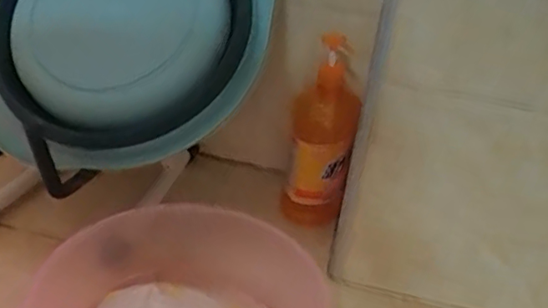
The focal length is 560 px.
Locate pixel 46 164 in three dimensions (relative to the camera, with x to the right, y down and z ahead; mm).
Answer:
(-245, 11, 604)

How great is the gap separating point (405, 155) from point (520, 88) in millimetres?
133

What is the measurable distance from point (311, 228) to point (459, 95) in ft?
1.162

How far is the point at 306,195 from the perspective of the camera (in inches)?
31.71

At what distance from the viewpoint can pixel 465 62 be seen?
49.9 centimetres

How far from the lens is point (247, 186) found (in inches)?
36.38

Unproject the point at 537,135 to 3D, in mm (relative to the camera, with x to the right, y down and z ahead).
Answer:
(300, -21, 638)

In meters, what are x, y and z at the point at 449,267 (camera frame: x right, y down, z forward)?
(0.221, 0.142, 0.702)

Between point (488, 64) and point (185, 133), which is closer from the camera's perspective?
point (488, 64)

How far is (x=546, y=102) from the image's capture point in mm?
584

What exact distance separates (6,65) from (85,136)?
5.53 inches

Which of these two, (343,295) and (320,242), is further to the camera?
(320,242)

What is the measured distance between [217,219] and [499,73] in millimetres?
362

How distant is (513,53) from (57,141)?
507mm

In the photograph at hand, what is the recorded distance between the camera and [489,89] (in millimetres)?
553

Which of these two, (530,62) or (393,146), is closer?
(530,62)

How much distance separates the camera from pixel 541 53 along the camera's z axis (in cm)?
50.1

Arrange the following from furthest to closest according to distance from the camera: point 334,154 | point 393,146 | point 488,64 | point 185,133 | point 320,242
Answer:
point 320,242 > point 334,154 > point 185,133 > point 393,146 > point 488,64

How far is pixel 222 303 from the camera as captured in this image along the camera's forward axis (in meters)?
0.637

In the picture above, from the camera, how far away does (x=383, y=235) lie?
708 mm

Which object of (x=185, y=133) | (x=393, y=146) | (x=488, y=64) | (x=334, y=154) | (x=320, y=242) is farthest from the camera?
(x=320, y=242)

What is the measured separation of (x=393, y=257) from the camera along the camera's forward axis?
28.31 inches

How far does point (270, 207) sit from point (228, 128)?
14.2 cm
